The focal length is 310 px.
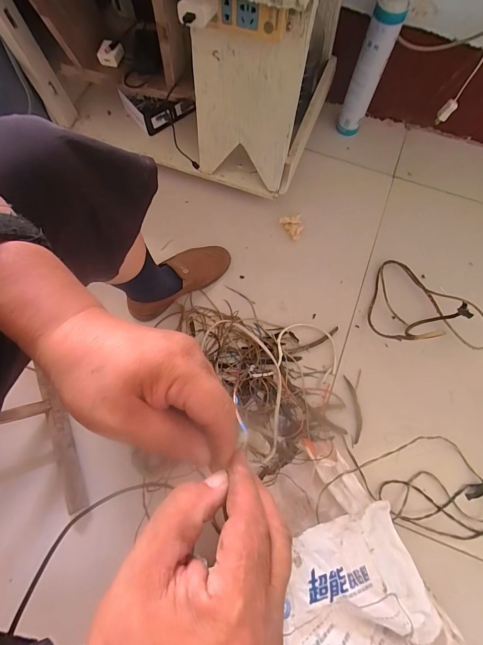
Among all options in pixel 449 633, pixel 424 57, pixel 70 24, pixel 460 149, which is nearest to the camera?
pixel 449 633

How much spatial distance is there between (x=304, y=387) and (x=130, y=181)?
51.4cm

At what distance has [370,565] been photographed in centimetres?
50.1

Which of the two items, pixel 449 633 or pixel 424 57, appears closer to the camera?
pixel 449 633

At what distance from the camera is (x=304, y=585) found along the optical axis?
44.7 cm

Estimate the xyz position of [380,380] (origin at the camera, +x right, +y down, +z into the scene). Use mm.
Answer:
(301, 124, 669)

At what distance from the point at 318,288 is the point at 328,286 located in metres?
0.024

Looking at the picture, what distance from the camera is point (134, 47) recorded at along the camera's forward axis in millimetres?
582

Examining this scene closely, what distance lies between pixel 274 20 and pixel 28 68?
56.9 centimetres

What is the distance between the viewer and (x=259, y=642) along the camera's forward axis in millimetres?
140

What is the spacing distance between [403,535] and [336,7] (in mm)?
1054

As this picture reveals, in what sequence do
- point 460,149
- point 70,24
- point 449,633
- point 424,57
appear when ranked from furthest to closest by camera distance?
point 460,149
point 424,57
point 70,24
point 449,633

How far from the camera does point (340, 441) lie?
2.072 ft

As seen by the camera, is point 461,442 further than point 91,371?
Yes

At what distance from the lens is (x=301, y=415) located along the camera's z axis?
64.5 centimetres

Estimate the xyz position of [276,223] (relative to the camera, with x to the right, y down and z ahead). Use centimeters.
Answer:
(8.7, -24.6, 74.2)

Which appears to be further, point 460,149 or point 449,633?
point 460,149

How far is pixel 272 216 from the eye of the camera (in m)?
0.743

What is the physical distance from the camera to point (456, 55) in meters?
0.634

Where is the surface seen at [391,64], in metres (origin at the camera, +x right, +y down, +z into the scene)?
(0.344, -0.592, 0.669)

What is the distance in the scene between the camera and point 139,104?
715 mm

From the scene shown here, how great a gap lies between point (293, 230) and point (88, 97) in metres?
0.595

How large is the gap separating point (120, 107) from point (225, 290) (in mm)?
522
